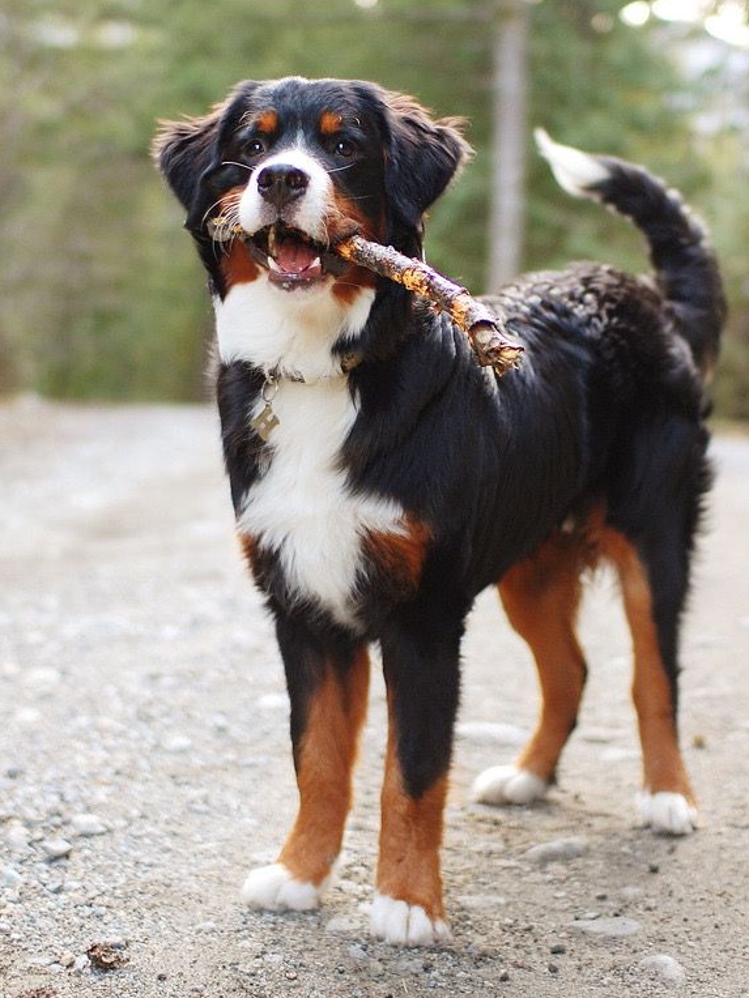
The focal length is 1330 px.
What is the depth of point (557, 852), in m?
3.822
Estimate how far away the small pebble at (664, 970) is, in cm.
306.1
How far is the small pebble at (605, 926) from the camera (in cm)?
331.1
